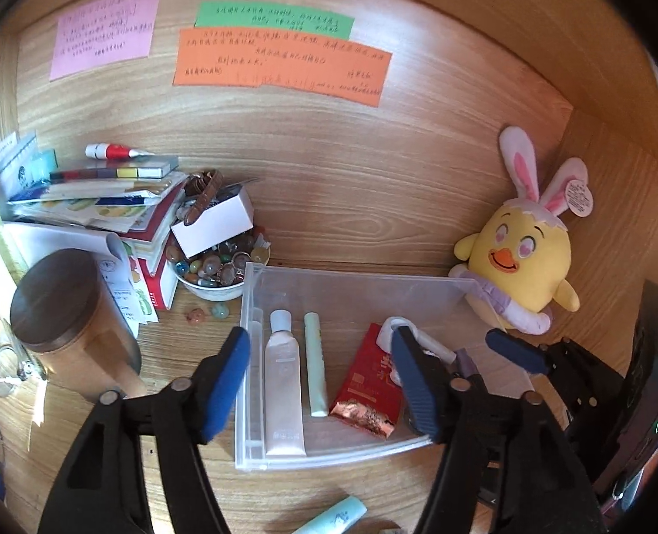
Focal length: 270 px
Euclidean the desk located at (322,226)–the surface at (531,302) (cm): 28.9
Euclidean the surface at (482,426)–the surface at (188,178) (cm): 30.6
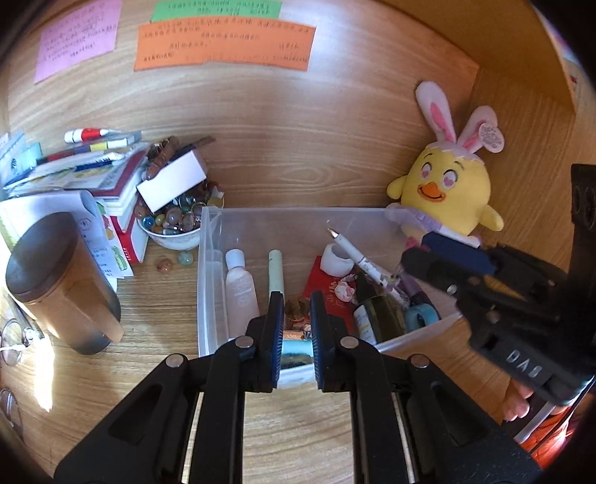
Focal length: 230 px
Euclidean the surface at (212,101)–the small brown bead located at (297,308) (cm): 25.4
Euclidean the yellow chick plush located at (445,190)–the surface at (135,240) (cm): 40.4
